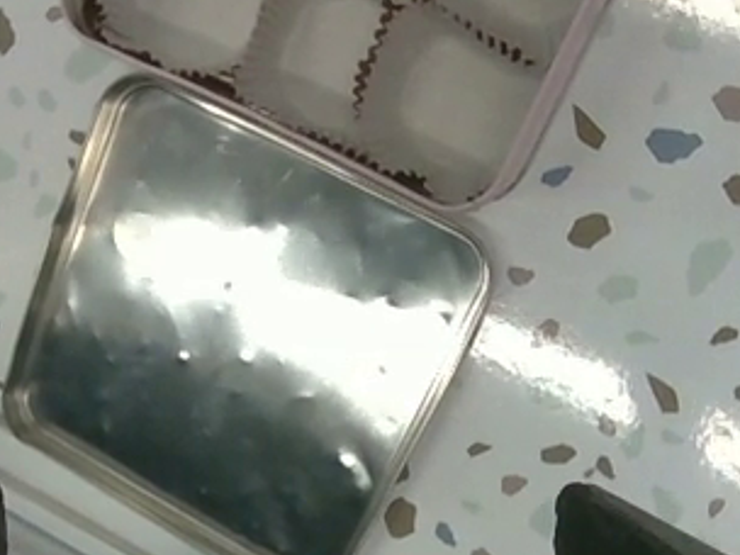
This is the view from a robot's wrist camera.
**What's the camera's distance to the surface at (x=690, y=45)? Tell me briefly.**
I'd estimate 362 mm.

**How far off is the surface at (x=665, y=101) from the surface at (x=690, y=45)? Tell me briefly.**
roughly 20 mm

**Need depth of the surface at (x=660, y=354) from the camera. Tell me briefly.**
It's roughly 377 mm from the lens.

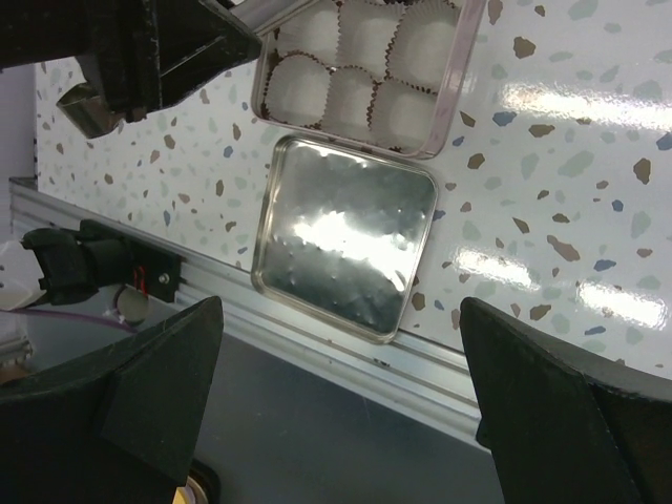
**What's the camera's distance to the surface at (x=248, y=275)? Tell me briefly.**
I'd estimate 502 mm.

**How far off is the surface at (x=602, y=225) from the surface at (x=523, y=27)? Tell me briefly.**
roughly 175 mm

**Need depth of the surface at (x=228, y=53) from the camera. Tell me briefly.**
It's roughly 234 mm from the lens.

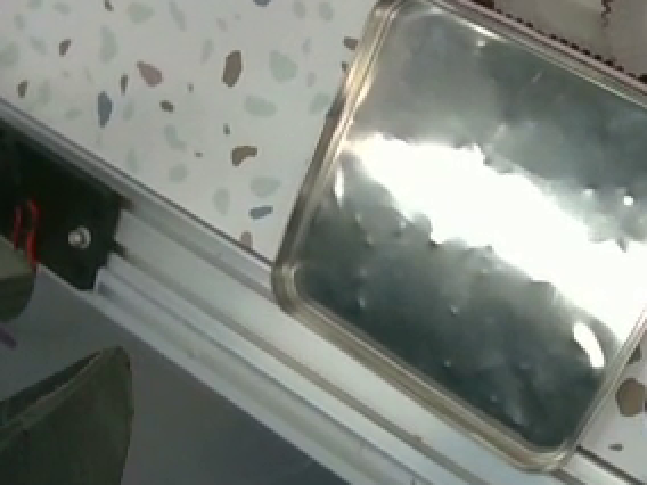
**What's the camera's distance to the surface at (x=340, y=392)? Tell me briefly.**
I'd estimate 490 mm.

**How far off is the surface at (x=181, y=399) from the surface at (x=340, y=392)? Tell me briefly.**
roughly 117 mm

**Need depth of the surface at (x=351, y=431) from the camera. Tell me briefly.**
It's roughly 490 mm from the lens.

